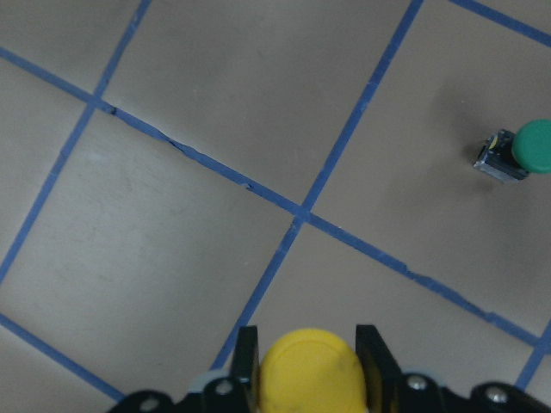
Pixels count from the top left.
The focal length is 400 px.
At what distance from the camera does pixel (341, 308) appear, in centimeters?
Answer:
Around 36.6 centimeters.
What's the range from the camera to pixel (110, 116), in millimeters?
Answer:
Around 398 millimeters.
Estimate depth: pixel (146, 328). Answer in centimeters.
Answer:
Around 38.7 centimeters.
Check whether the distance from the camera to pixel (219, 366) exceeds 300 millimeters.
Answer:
Yes.
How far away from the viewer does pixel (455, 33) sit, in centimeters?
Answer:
Around 36.2 centimeters.
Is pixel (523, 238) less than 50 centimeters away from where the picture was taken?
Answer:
Yes.
